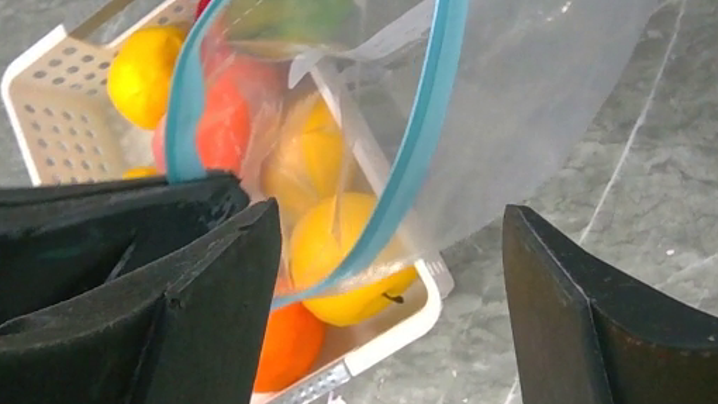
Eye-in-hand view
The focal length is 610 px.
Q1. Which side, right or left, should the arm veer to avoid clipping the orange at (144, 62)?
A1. right

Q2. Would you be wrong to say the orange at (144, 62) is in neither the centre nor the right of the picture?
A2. no

